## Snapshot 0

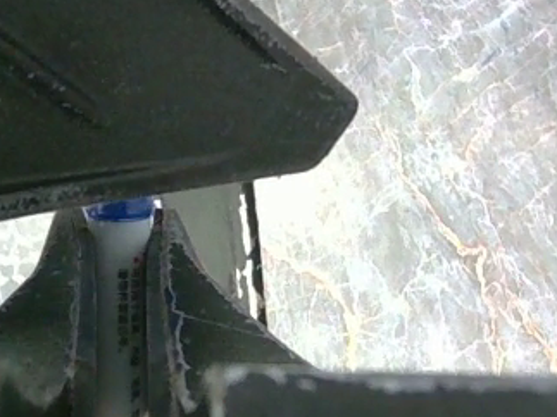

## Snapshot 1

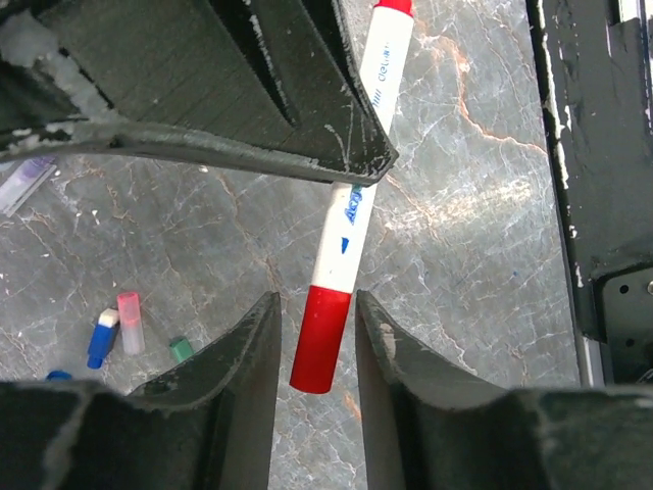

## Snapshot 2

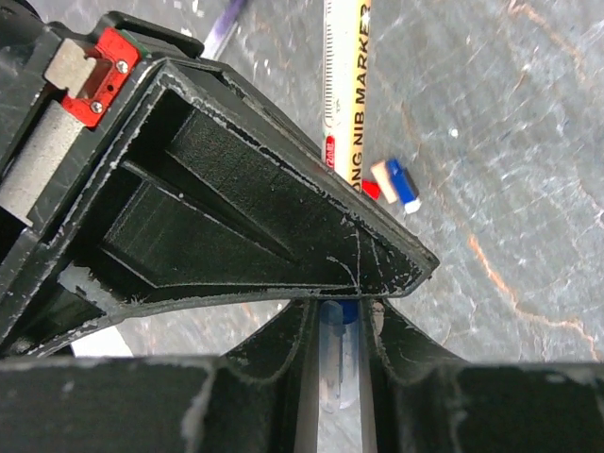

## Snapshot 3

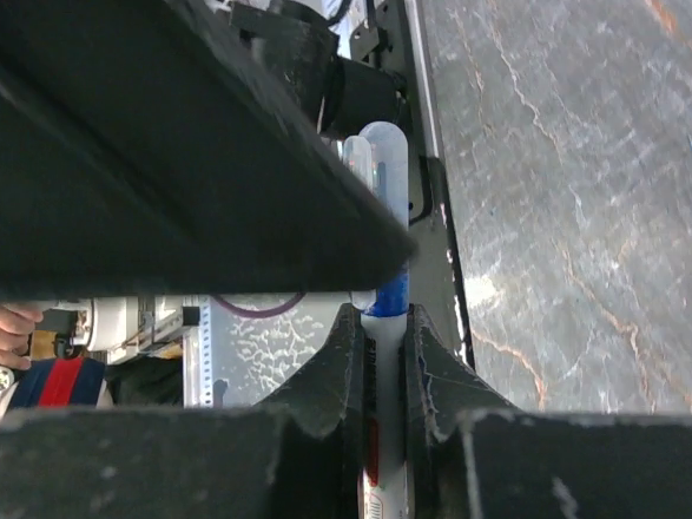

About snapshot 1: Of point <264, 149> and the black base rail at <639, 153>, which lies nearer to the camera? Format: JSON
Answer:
{"estimate": "point <264, 149>"}
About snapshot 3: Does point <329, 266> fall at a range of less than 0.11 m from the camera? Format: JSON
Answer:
{"estimate": true}
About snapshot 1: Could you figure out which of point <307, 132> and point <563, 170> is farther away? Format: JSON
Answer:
{"estimate": "point <563, 170>"}
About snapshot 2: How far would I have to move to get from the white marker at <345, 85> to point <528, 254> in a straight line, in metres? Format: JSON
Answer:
{"estimate_m": 0.241}
